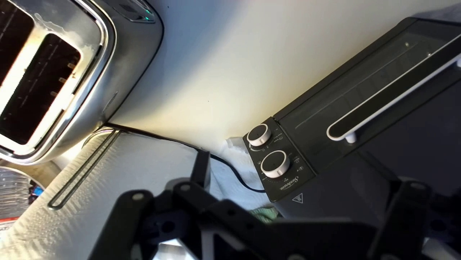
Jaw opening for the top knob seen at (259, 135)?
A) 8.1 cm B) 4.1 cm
B)
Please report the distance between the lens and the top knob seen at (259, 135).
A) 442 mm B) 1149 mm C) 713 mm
A)
